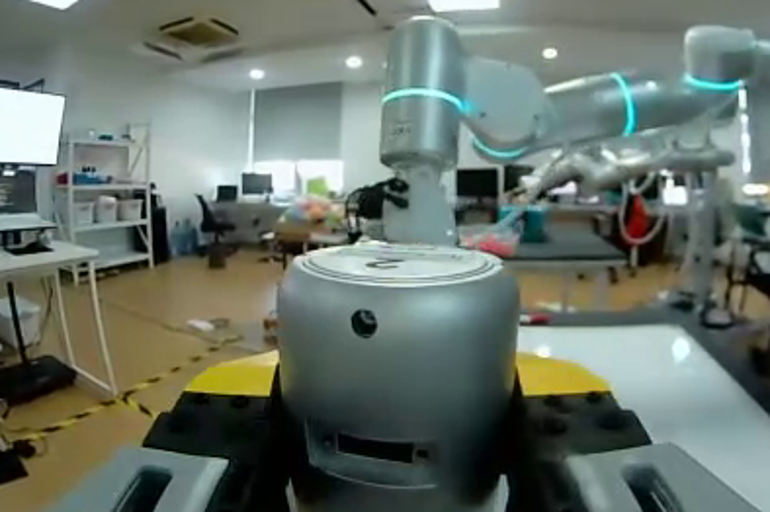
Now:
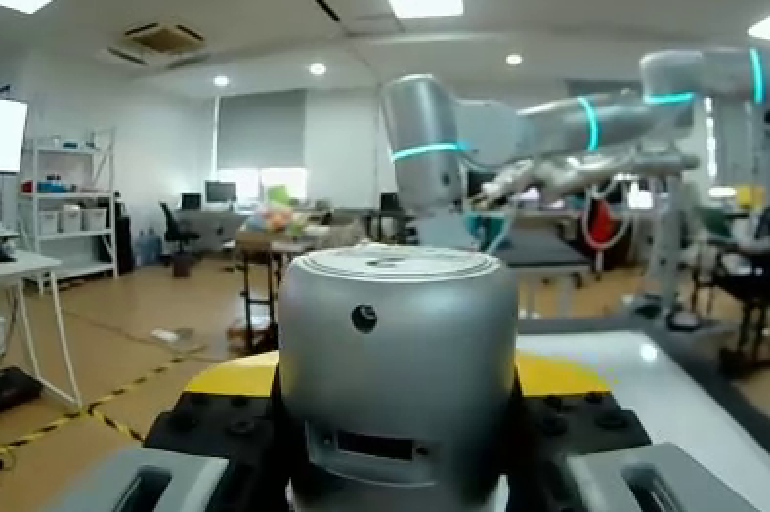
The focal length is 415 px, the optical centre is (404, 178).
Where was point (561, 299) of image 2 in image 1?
[596, 294]
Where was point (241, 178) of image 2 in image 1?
[277, 170]
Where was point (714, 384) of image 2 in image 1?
[747, 380]
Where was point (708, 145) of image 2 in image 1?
[742, 142]
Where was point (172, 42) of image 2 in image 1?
[208, 35]
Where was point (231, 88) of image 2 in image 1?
[267, 81]
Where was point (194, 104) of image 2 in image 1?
[230, 97]
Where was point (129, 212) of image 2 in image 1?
[165, 203]
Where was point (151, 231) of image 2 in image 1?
[187, 222]
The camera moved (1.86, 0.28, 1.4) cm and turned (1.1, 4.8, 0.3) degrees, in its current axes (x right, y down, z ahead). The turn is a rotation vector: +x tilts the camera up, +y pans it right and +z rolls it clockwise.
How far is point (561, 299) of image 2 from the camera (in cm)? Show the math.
Same point in image 1: (596, 294)
Lens distortion: too large to triangulate
Depth by eye ≈ 165.0 cm
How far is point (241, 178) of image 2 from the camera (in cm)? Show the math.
Same point in image 1: (277, 170)
Lens distortion: too large to triangulate
Depth by eye ≈ 558.9 cm
